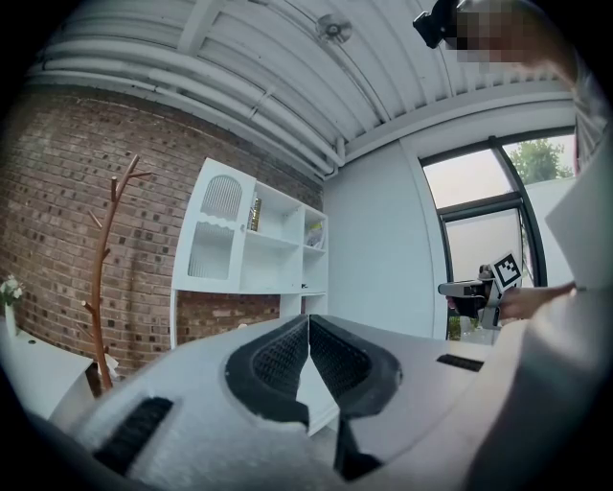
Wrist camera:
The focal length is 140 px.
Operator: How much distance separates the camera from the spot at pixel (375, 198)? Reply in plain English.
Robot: From the lens, the spot at pixel (375, 198) is about 129.2 cm away.
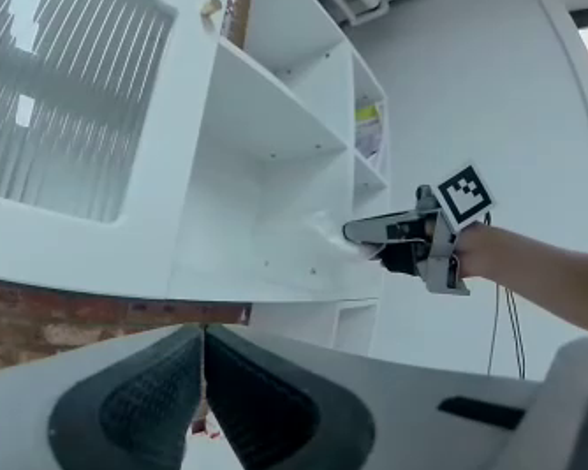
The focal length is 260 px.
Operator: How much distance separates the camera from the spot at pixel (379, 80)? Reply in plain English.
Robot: From the lens, the spot at pixel (379, 80) is about 123.7 cm away.
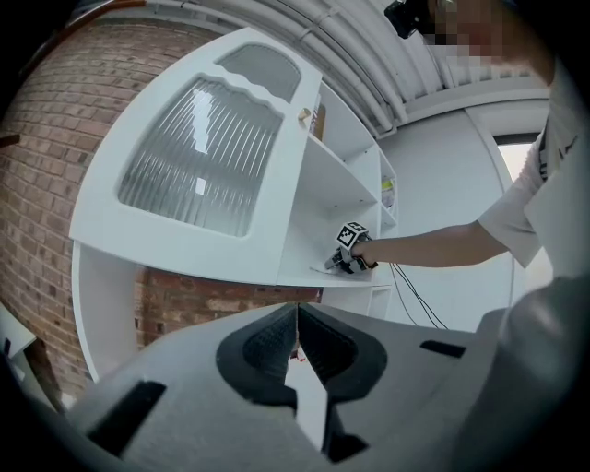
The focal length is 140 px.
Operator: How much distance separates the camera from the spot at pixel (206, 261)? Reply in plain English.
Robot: From the lens, the spot at pixel (206, 261) is about 15.2 cm away.
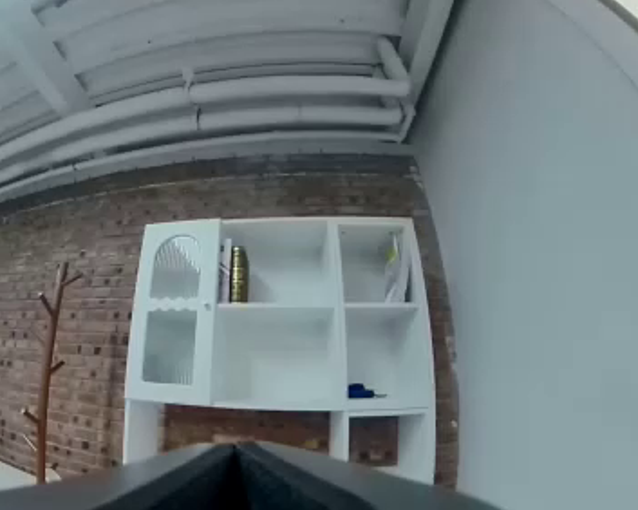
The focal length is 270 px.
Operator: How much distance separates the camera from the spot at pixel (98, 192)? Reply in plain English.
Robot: From the lens, the spot at pixel (98, 192) is about 132.7 cm away.
